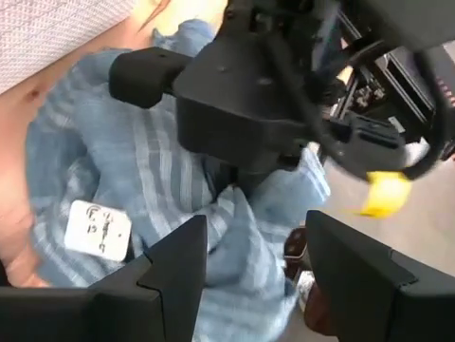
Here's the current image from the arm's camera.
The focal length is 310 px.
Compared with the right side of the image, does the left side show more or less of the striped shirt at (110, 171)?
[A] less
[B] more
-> [B] more
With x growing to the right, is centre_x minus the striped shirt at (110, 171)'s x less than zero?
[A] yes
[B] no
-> [B] no
